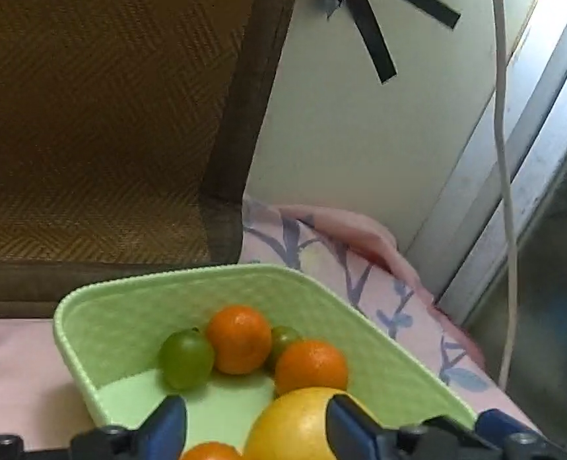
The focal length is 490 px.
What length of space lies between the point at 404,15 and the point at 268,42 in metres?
0.15

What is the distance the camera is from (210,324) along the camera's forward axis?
26.4 cm

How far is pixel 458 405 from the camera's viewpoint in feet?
0.79

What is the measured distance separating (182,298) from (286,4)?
212 mm

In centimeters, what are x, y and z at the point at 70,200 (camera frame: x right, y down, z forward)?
(-14.3, -2.3, 31.1)

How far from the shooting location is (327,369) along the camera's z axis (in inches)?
9.82

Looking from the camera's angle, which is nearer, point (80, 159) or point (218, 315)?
point (218, 315)

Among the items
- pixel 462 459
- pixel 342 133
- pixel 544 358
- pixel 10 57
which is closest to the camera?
pixel 462 459

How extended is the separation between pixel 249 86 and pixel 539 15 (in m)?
0.35

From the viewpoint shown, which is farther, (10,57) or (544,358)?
(544,358)

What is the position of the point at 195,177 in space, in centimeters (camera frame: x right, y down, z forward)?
(-6.4, -3.9, 35.6)

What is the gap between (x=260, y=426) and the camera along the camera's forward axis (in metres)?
0.18

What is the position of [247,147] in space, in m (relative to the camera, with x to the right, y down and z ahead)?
(-0.027, -0.062, 0.366)

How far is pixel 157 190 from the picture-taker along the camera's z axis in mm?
345

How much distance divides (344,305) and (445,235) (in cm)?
29.3

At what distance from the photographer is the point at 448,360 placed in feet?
1.28

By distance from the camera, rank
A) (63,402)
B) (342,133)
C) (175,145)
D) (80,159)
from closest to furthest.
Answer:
(63,402) < (80,159) < (175,145) < (342,133)

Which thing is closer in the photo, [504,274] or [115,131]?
[115,131]

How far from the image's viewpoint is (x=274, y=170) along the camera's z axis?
415 mm

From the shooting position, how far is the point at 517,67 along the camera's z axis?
1.558 feet

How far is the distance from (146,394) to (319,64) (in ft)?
0.92

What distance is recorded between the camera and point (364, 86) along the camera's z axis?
0.41 m

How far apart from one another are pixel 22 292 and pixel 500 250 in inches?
19.06
